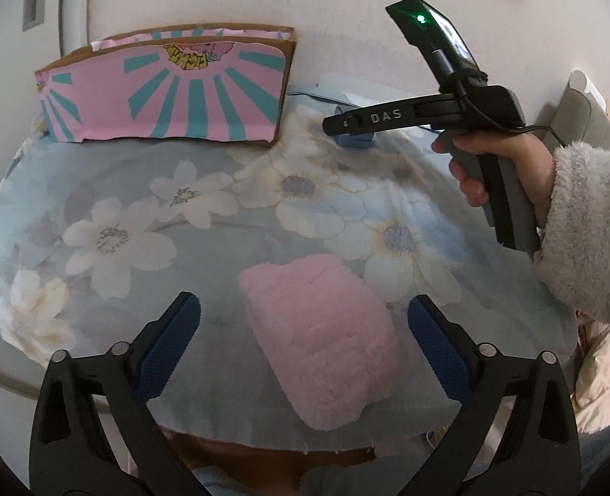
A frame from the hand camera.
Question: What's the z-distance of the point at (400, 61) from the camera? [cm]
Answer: 30 centimeters from the camera.

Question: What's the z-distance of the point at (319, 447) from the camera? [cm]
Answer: 11 centimeters from the camera.

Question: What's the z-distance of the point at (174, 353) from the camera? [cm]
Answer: 8 centimeters from the camera.

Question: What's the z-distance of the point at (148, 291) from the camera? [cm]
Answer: 14 centimeters from the camera.

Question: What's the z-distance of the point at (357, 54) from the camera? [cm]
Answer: 30 centimeters from the camera.

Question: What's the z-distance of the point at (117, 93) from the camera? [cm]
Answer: 17 centimeters from the camera.

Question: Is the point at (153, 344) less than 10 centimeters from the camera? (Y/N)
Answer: Y

